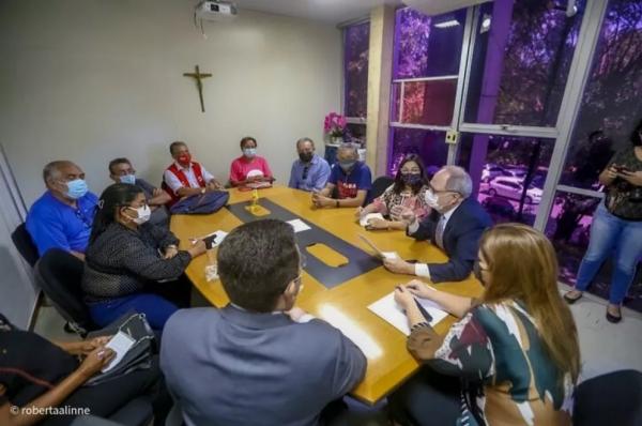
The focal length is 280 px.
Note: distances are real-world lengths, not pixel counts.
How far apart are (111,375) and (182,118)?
2.98 m

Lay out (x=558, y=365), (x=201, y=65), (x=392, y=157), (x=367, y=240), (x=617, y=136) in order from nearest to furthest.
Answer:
1. (x=558, y=365)
2. (x=367, y=240)
3. (x=617, y=136)
4. (x=201, y=65)
5. (x=392, y=157)

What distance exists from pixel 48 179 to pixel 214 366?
6.97 ft

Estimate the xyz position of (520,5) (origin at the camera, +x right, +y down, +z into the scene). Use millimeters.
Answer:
(1837, -1906, 2590)

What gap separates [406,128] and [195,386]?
378cm

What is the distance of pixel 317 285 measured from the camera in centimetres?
134

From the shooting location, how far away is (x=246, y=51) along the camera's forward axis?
11.7 ft

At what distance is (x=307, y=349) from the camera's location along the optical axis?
2.30 ft

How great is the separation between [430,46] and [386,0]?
722 mm

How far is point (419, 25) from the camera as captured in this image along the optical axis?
11.3 ft

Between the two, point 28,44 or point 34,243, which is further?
point 28,44

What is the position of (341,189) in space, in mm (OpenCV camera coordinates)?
(199, -219, 2682)

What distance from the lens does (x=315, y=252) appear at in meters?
1.65

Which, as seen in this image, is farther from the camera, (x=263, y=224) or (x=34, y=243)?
(x=34, y=243)

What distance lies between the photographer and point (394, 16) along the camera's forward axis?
340 cm

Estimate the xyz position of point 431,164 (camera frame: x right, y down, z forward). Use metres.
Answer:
(1.45, -0.64, 3.69)

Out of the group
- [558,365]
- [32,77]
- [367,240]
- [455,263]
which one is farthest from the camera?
[32,77]

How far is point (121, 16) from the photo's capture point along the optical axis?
279 centimetres

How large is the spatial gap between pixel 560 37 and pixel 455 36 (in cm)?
99

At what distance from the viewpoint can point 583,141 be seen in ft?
7.54

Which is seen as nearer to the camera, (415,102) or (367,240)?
(367,240)

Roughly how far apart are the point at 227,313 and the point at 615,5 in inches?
126

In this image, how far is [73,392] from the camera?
989 mm
